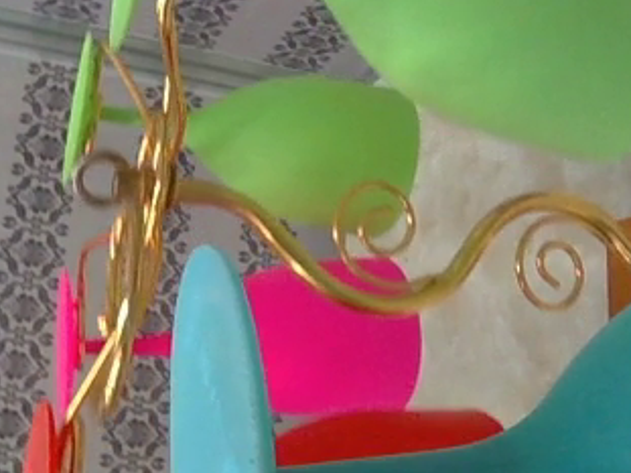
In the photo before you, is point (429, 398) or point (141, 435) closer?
point (429, 398)

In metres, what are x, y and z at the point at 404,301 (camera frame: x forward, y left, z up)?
(0.316, -0.034, -0.025)

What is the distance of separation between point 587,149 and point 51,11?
73.3 cm

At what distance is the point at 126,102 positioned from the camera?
3.009 feet

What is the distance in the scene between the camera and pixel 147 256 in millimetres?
276

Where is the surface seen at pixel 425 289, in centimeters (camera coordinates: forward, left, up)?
(32.2, -4.3, -2.1)

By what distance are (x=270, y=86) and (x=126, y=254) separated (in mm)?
157

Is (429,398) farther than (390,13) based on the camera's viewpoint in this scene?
Yes

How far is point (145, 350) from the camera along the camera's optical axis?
38.0 centimetres

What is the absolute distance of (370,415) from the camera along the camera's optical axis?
0.297m

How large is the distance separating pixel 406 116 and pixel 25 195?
1.887 ft

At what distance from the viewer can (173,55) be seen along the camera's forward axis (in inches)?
8.52

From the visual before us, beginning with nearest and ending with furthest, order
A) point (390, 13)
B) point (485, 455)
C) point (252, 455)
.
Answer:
point (252, 455)
point (485, 455)
point (390, 13)

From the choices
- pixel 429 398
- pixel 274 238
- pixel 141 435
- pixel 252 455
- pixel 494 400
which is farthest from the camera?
pixel 141 435

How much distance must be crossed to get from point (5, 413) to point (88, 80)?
1.828 ft

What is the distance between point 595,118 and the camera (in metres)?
0.253

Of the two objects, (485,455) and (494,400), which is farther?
(494,400)

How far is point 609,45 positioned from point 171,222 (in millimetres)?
722

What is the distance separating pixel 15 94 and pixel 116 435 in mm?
391

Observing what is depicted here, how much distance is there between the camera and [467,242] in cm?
33.5

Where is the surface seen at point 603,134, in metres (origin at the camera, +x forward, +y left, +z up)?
(0.259, -0.091, 0.032)

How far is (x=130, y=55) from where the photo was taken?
904mm

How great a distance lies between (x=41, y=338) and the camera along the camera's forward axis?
0.832m
